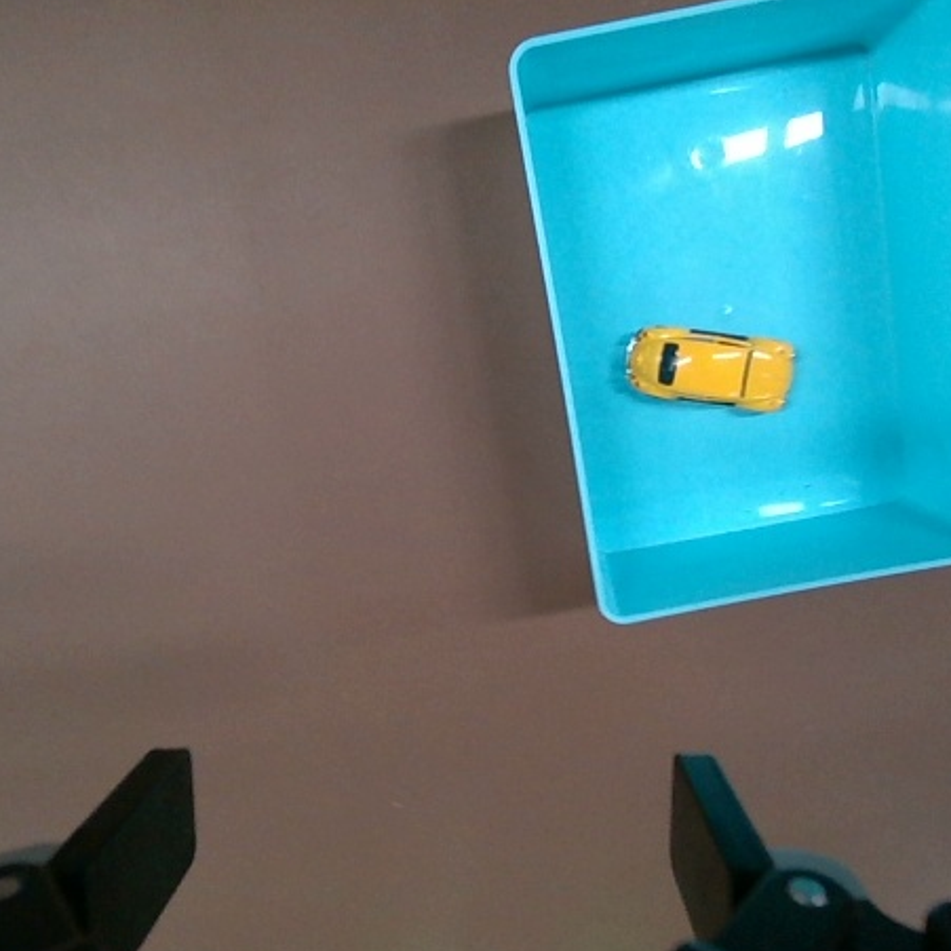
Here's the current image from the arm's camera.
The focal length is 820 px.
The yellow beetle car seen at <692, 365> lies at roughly 0.520 metres from the camera.
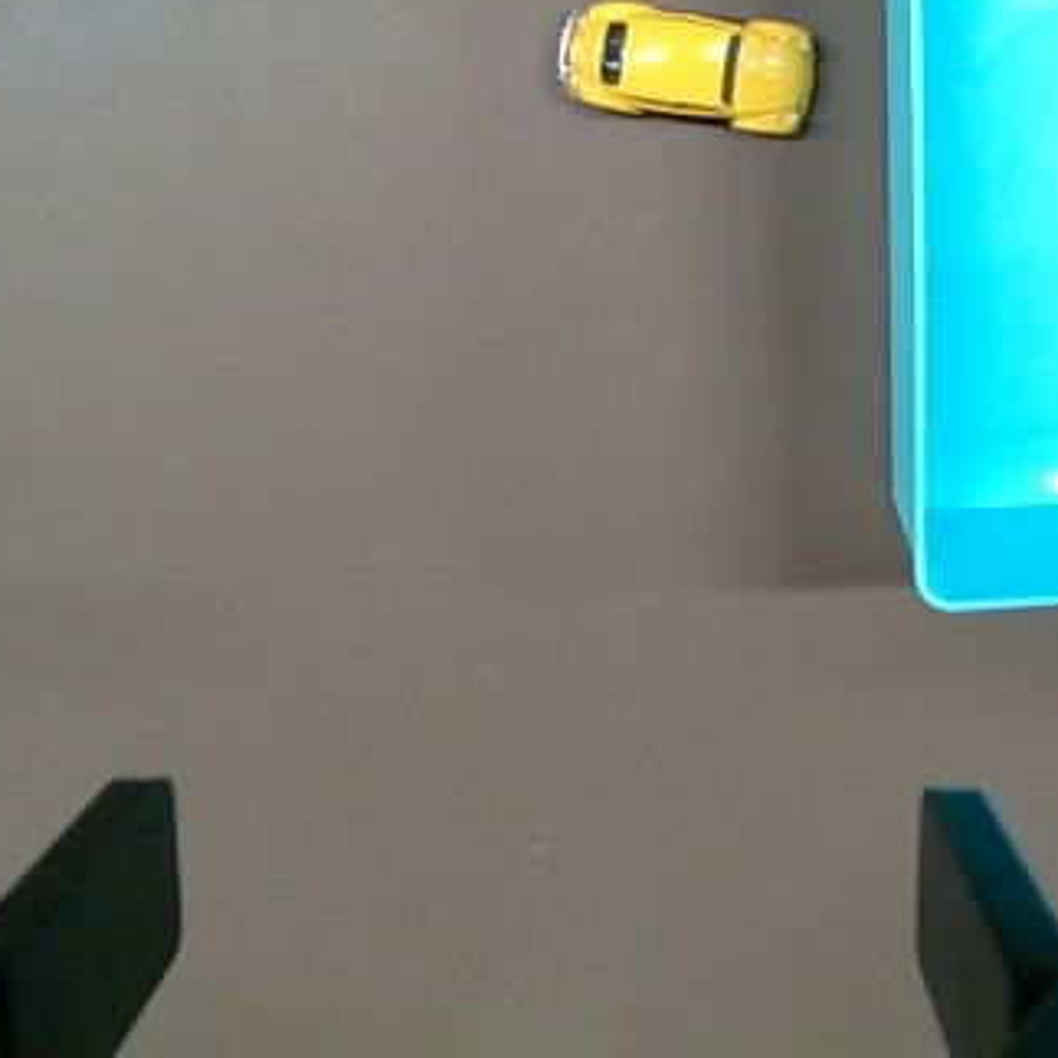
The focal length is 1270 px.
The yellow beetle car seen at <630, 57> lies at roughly 0.534 metres from the camera.
